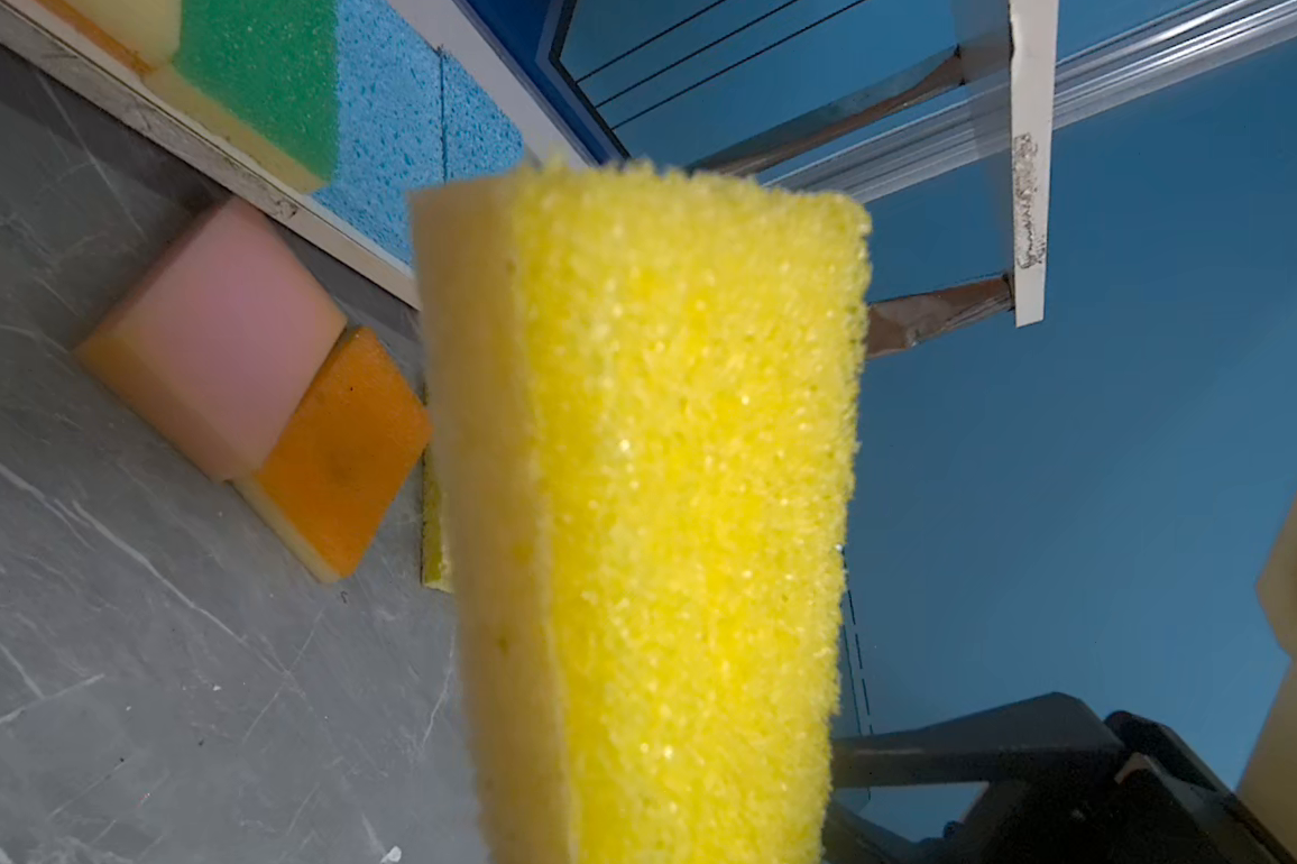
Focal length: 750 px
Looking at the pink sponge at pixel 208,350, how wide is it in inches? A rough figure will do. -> Approximately 4 inches
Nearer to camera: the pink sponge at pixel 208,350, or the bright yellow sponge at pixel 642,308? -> The bright yellow sponge
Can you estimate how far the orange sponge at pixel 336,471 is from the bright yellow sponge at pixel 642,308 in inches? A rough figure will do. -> Approximately 13 inches
